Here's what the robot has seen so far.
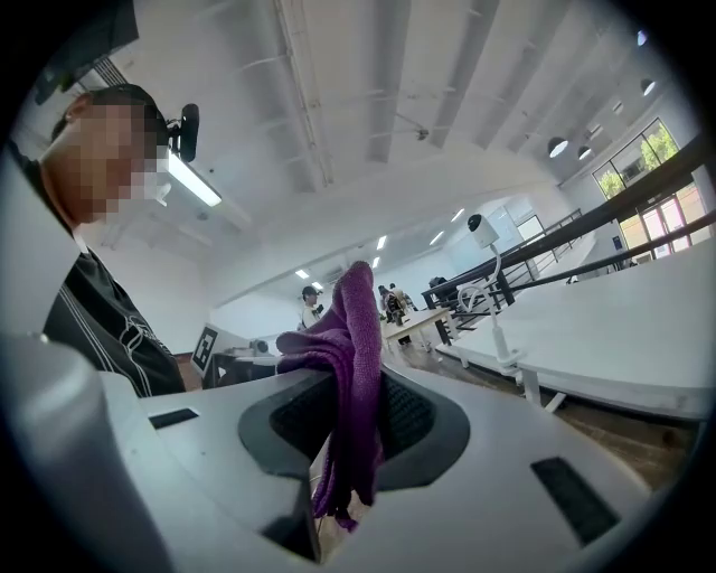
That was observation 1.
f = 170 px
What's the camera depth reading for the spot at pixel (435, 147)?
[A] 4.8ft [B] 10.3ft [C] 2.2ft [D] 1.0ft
[B] 10.3ft
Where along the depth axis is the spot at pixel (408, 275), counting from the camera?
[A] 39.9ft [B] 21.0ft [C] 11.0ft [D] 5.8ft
[B] 21.0ft
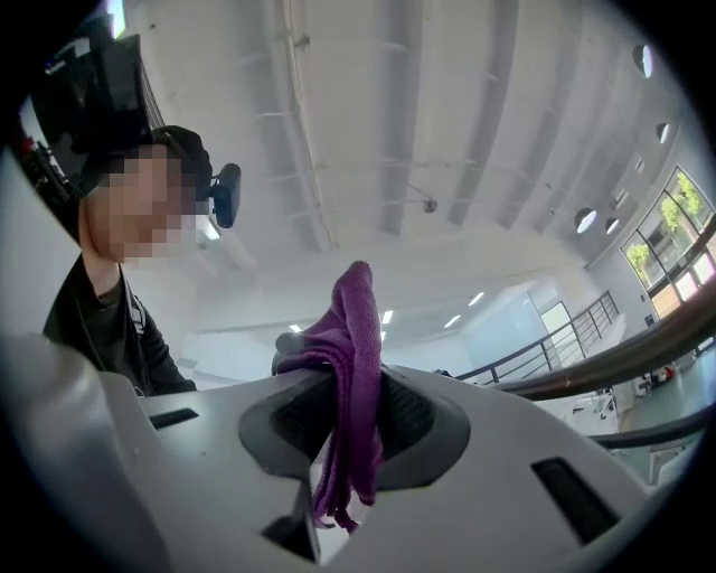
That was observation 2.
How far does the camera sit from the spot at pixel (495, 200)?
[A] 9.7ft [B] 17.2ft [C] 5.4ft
[A] 9.7ft
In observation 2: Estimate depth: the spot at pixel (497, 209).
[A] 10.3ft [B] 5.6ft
[A] 10.3ft
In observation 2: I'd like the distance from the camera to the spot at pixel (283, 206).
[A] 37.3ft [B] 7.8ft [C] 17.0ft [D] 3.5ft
[B] 7.8ft
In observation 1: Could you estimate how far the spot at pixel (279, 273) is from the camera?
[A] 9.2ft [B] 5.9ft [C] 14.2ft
[A] 9.2ft
